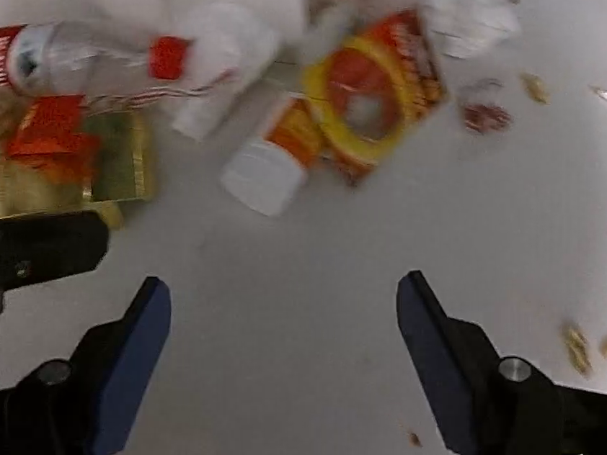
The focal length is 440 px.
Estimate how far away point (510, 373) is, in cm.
7.0
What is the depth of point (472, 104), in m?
0.298
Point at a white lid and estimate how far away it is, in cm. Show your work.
Position in the image: (264, 177)
Edge pixels: (234, 155), (292, 197)
Size in pixels = sqrt((292 - 234)^2 + (197 - 155)^2) = 72 px
Actual size ≈ 4.1 cm
Distance from the camera = focal length * actual size / size in pixels = 440 * 4.1 / 72 = 25.1 cm
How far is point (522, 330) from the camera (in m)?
0.223
